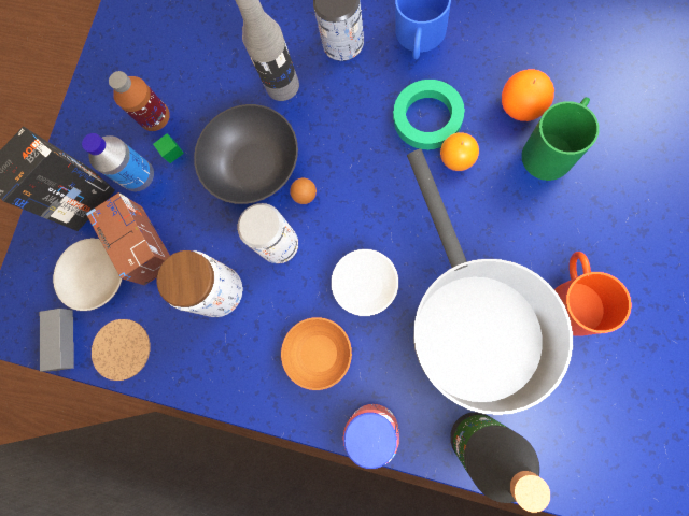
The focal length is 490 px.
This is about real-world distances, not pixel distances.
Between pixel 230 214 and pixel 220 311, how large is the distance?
0.174m

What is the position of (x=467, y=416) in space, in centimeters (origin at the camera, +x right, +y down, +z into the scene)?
(17.5, 22.6, 69.6)

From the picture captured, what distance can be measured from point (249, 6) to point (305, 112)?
8.77 inches

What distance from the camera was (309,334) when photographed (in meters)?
0.767

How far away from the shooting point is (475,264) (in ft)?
2.207

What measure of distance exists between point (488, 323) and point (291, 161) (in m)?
0.406

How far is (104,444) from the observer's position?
1115 millimetres

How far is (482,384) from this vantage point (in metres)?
0.728

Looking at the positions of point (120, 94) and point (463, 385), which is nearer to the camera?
point (463, 385)

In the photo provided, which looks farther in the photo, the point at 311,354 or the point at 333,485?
the point at 333,485

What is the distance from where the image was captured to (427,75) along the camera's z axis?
844 millimetres

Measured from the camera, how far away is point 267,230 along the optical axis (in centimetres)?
68.7

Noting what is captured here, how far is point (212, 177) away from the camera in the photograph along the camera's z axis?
0.818 m

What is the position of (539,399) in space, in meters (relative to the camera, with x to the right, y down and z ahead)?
(0.245, 0.177, 0.612)

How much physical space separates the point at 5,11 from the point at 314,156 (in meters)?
1.908

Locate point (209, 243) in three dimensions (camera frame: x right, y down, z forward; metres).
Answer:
(-0.227, -0.024, 0.822)

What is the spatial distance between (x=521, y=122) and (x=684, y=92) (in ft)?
0.855

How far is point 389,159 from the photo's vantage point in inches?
32.28

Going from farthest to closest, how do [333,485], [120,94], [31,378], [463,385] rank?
[31,378]
[333,485]
[120,94]
[463,385]

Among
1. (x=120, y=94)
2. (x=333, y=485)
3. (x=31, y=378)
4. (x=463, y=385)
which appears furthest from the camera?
(x=31, y=378)

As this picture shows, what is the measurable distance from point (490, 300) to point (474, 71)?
0.394 m

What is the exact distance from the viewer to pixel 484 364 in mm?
734

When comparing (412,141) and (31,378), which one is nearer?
(412,141)
